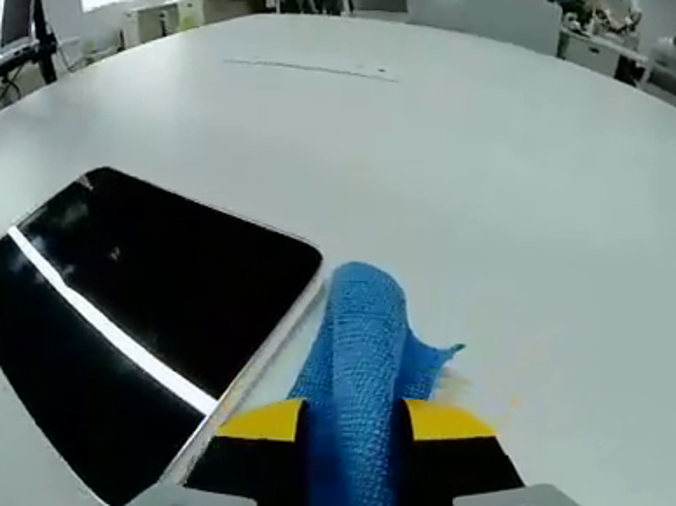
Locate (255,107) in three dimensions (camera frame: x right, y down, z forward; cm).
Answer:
(-8.4, -14.9, 35.0)

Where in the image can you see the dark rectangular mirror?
(130, 311)

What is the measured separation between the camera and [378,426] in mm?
91

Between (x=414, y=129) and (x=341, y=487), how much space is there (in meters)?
0.293

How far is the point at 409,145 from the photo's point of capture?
287 millimetres

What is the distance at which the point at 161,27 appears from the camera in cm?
361.5

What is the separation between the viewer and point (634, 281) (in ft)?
0.575

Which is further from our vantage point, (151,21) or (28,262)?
(151,21)

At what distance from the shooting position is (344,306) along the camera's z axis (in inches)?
4.64

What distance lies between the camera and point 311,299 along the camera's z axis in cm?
16.5

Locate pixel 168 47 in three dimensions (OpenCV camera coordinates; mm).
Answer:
(-385, -462, 677)

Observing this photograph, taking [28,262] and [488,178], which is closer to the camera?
[28,262]

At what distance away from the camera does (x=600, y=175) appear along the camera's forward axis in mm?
274

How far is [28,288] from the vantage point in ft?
0.515

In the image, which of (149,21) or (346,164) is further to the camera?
(149,21)

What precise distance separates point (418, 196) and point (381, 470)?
0.179 m

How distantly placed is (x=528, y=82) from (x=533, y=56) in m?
0.328

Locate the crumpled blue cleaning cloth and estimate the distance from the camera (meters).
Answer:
[357,372], 0.099 meters

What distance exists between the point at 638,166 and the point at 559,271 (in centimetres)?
26.1
